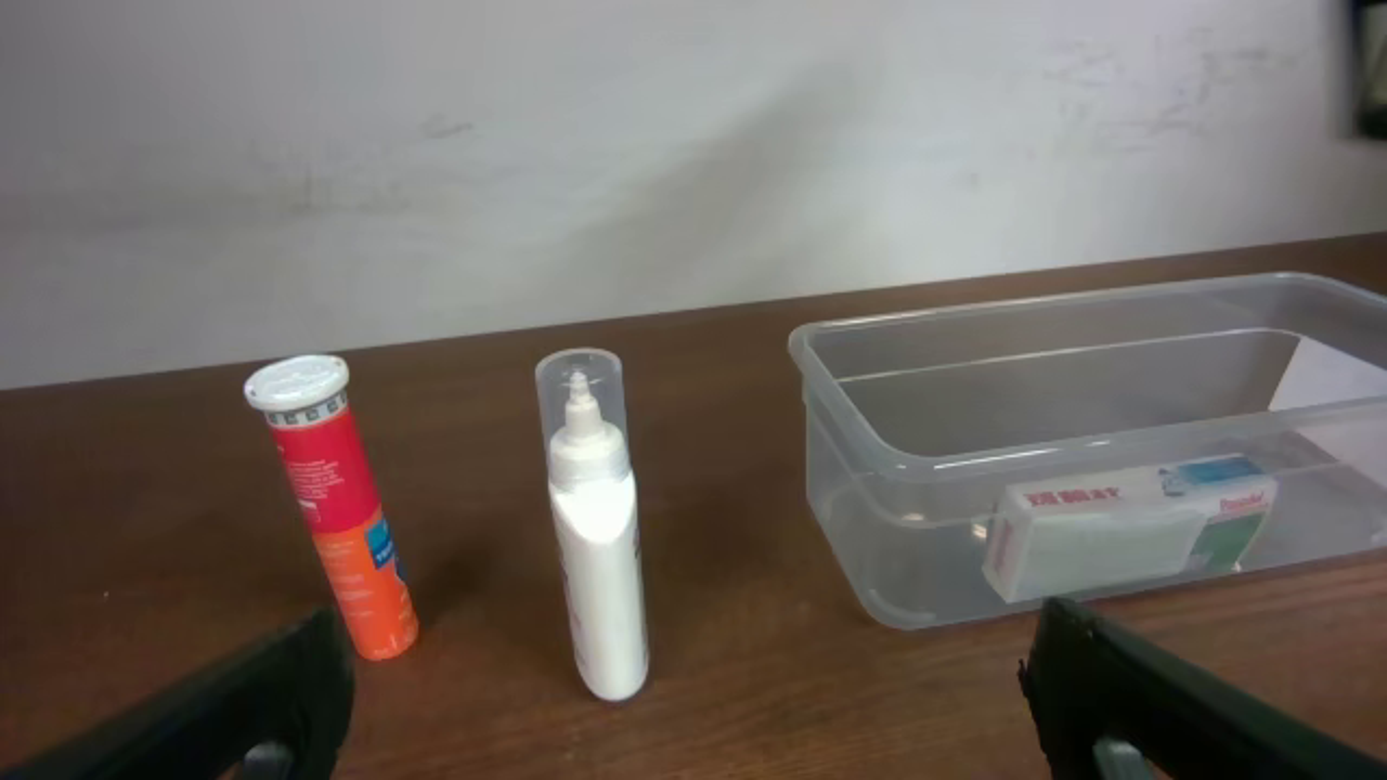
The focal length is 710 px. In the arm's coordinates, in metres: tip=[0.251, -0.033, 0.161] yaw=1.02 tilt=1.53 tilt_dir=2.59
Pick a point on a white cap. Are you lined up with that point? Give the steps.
White cap: at (297, 384)
Spot straight below the gripper: below the image
Gap right in the image ~ -0.142 m
Gap up in the image ~ 0.152 m
Image right, in the arm's axes = (cos(yaw), sin(yaw)) = (cos(1.02), sin(1.02)) = (0.523, 0.852)
Image up, in the arm's axes = (-sin(yaw), cos(yaw)) = (-0.852, 0.523)
Move = gap right * image right + gap up * image up = -0.142 * (0.523, 0.852) + 0.152 * (-0.852, 0.523) = (-0.204, -0.041) m
Goal = tip + move = (0.251, -0.033) + (-0.204, -0.041) = (0.047, -0.074) m
Distance to move = sqrt((-0.204)**2 + (-0.041)**2) = 0.208 m
Lined up (within 0.02 m)? 0.208 >= 0.02, so no
